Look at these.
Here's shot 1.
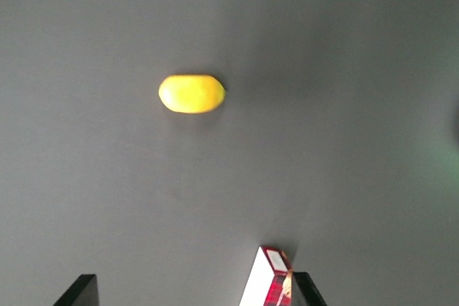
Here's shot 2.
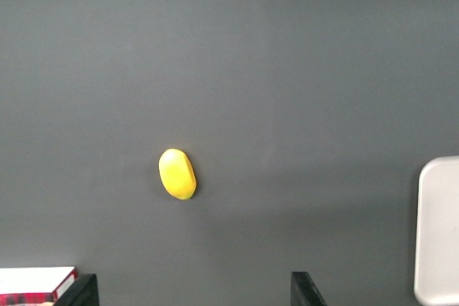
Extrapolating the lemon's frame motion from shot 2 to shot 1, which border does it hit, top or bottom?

Top

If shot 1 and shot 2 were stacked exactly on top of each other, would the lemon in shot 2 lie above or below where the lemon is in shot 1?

Below

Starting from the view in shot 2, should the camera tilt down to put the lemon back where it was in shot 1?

Yes

